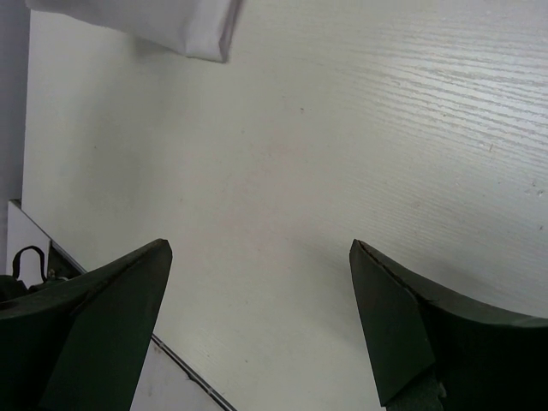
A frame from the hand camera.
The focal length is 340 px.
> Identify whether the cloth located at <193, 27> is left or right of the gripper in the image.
left
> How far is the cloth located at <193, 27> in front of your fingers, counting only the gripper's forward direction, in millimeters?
~306 mm
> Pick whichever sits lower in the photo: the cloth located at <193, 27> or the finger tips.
the finger tips
